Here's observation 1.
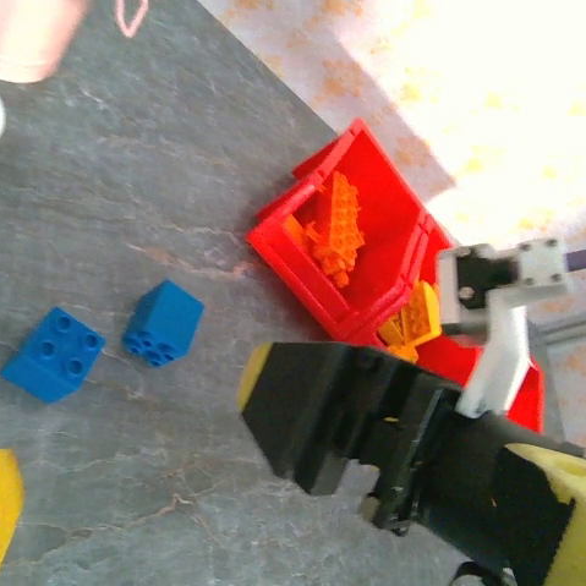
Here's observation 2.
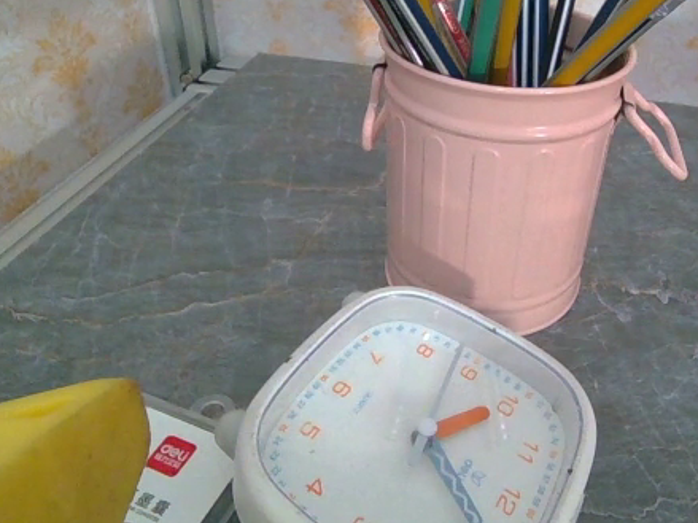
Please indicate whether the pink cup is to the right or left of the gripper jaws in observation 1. Left.
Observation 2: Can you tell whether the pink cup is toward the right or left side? Right.
